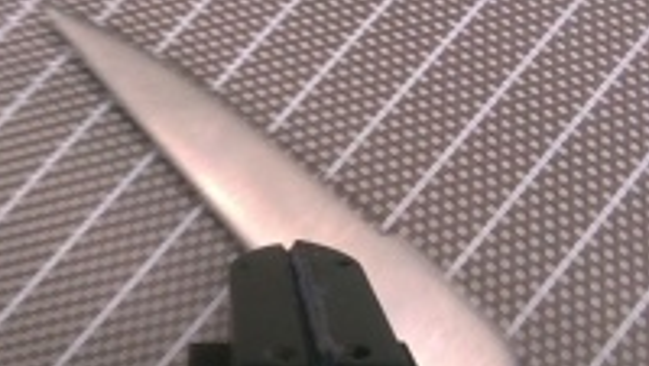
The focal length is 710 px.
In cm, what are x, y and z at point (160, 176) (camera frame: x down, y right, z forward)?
(-0.1, -2.8, 11.7)

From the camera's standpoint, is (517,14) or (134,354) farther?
(517,14)

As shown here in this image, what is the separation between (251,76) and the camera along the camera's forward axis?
0.125 metres

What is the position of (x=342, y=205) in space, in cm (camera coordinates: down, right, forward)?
(0.4, 0.3, 11.8)

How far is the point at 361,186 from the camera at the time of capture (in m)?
0.119

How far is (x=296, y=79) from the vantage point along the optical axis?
4.92 inches

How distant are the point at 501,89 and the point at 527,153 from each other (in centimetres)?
1.2

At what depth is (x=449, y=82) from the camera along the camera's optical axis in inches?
4.99

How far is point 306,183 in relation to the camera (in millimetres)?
119

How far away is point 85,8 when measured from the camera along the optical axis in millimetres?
127

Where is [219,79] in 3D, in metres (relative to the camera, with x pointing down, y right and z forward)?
(-0.018, -0.019, 0.124)

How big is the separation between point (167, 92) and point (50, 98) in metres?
0.021

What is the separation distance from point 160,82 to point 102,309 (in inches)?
1.61

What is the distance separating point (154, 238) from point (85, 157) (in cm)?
1.9

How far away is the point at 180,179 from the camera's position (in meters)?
0.118

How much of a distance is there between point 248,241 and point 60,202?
0.107 ft

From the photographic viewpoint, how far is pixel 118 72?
4.84 inches

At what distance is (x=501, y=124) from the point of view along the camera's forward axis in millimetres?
125

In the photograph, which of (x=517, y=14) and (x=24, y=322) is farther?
(x=517, y=14)

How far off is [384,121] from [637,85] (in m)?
0.043
